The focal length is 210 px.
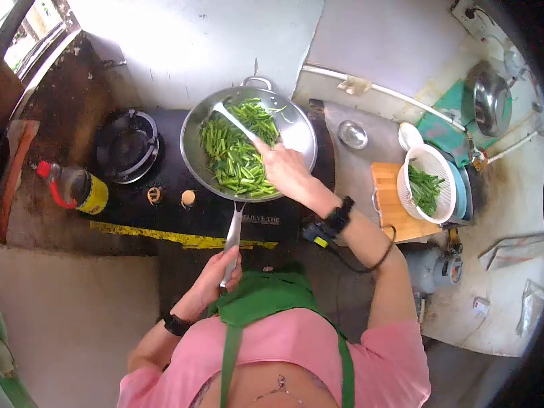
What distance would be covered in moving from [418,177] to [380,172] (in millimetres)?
148

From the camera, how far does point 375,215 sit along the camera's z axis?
63.5 centimetres

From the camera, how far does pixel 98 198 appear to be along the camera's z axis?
0.42m

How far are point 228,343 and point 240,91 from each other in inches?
23.96

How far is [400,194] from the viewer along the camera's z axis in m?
0.60

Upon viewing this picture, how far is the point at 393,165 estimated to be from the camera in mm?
671

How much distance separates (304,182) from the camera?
13.62 inches

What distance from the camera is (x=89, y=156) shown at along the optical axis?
485 mm

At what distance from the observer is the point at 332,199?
337mm

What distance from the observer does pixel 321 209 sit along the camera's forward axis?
337 mm

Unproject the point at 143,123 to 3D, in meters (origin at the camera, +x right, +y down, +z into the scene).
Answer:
(-0.405, -0.265, 0.542)

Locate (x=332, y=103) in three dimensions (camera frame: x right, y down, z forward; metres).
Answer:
(0.241, -0.377, 0.705)

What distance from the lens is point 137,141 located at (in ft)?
1.72

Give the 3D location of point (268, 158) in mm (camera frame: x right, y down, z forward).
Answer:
(-6, -81, 367)

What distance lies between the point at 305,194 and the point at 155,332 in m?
0.37
